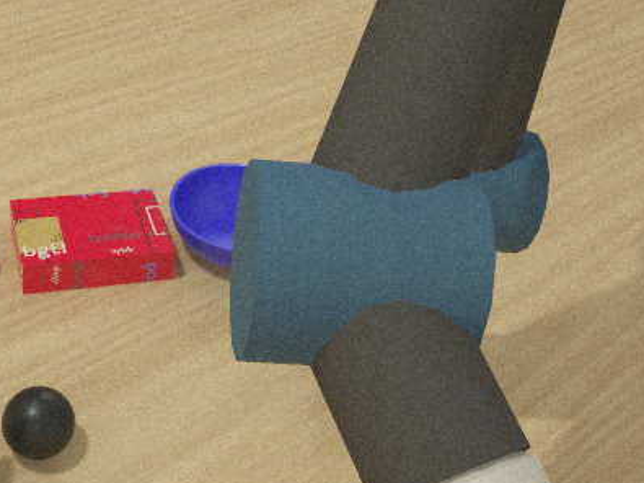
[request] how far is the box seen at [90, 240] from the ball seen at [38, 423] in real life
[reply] 16.1 centimeters
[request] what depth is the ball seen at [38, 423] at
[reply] 47.1 centimeters
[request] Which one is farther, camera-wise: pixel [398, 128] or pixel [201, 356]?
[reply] Pixel [201, 356]
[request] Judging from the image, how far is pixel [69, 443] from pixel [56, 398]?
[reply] 2.7 centimeters
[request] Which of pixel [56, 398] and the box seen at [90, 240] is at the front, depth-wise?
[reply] Pixel [56, 398]
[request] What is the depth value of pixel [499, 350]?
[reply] 63.5 centimeters
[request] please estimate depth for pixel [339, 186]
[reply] 27.5 centimeters
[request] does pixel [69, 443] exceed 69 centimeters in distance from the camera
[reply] No
